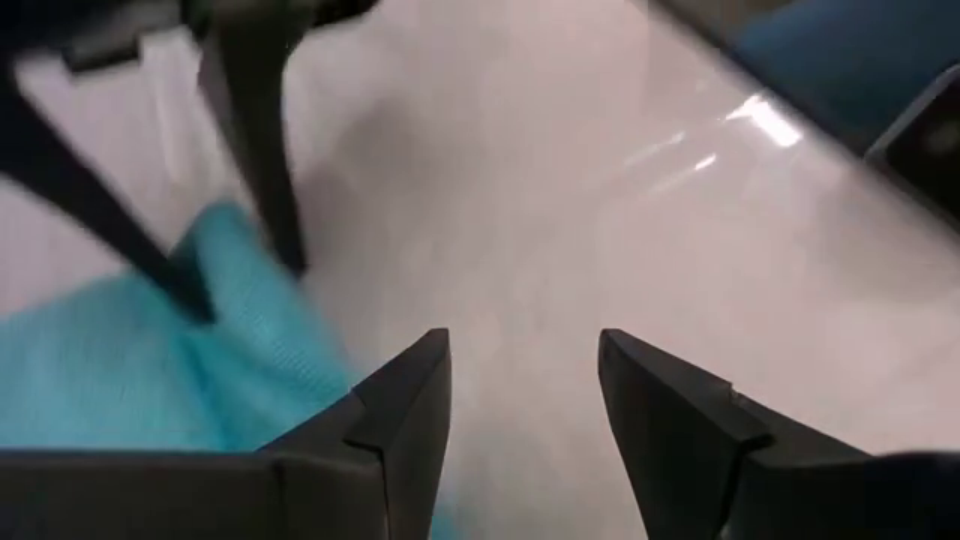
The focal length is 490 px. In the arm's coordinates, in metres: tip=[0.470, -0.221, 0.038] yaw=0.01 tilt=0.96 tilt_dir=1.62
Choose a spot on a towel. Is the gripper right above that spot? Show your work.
Towel: at (135, 377)
Spot straight below the gripper: (528, 410)
Error right in the picture ≈ -0.122 m
Error up in the picture ≈ 0.013 m
Picture right, in the arm's axes = (cos(yaw), sin(yaw)) = (cos(0.01), sin(0.01)) = (1.000, 0.010)
Picture up, in the arm's axes = (-sin(yaw), cos(yaw)) = (-0.010, 1.000)
Move = error right × picture right + error up × picture up = -0.122 × (1.000, 0.010) + 0.013 × (-0.010, 1.000) = (-0.122, 0.012) m
Target = tip + move = (0.470, -0.221) + (-0.122, 0.012) = (0.348, -0.209) m
Length of the move = √((-0.122)² + 0.012²) = 0.123 m
Lined up (within 0.02 m)? 0.123 ≥ 0.02, so no
